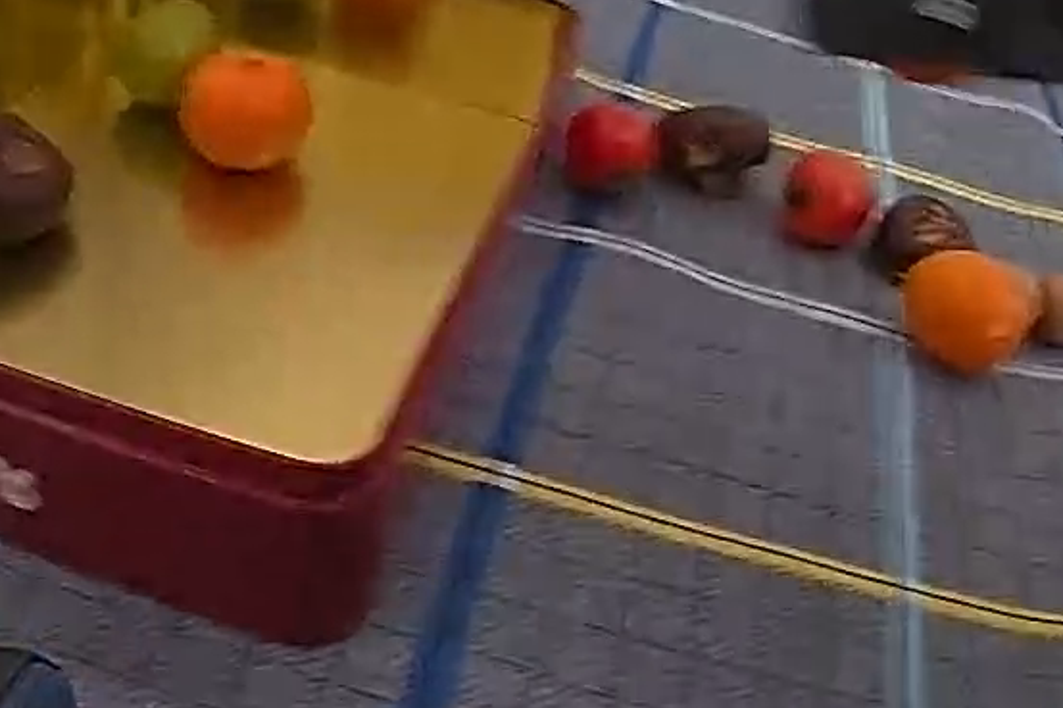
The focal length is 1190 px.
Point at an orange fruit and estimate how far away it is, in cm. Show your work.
Pixel: (248, 114)
Endpoints: (179, 110), (312, 110)
Apparent size = 312 - 179 = 133 px
Real size ≈ 4.0 cm
Depth = focal length * real size / apparent size = 1190 * 4.0 / 133 = 35.8 cm
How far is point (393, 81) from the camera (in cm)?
41.6
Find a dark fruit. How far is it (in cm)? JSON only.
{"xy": [2, 176], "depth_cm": 28.8}
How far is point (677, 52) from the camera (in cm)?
49.9
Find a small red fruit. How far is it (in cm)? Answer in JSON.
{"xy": [825, 183], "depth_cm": 38.1}
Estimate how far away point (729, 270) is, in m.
0.37
